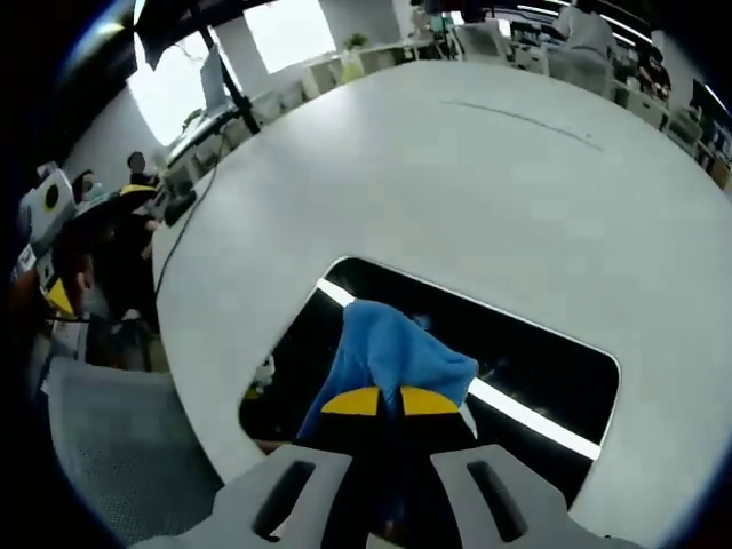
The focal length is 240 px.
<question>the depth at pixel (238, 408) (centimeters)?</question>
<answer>Roughly 14.2 cm.</answer>
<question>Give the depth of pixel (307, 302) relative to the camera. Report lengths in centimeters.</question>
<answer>17.7 cm, roughly.</answer>
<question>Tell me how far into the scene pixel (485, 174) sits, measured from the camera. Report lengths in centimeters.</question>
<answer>21.5 cm, roughly.</answer>
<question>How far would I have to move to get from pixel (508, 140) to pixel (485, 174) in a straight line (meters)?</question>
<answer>Looks like 0.103 m.</answer>
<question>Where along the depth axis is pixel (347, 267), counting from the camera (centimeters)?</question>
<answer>The camera is 18.4 cm from pixel (347, 267).</answer>
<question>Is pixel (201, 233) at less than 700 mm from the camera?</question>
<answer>yes</answer>
